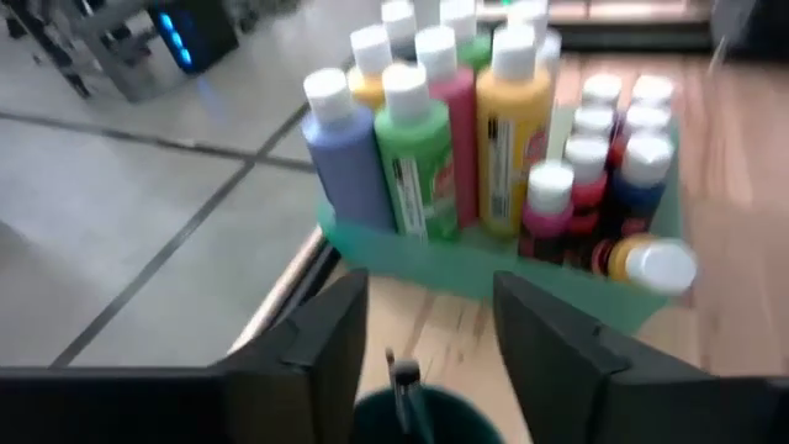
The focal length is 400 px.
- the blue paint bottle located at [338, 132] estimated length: 109 millimetres
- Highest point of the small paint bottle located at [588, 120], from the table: 101 millimetres
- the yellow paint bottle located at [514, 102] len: 156 millimetres
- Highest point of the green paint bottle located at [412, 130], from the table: 164 millimetres
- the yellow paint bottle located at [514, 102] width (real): 46 millimetres
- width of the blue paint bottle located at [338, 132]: 43 millimetres
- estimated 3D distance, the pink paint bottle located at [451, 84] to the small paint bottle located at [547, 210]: 106 millimetres
